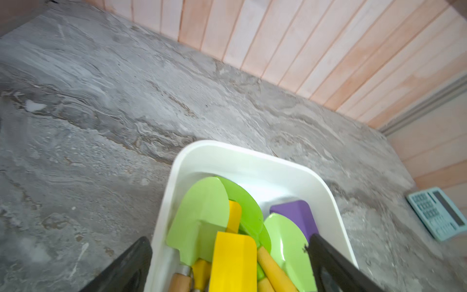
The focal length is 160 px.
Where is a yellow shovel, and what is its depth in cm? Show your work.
Position in the image: (234, 260)
Endpoints: (212, 262), (257, 262)
Size in the image = 257 − 212 = 45 px
Real size ≈ 5.0 cm
Depth = focal length × real size ÷ size in the image = 160 × 5.0 ÷ 45 = 17.8 cm
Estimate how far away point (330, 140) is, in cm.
47.6
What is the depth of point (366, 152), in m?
0.530
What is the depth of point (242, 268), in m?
0.172
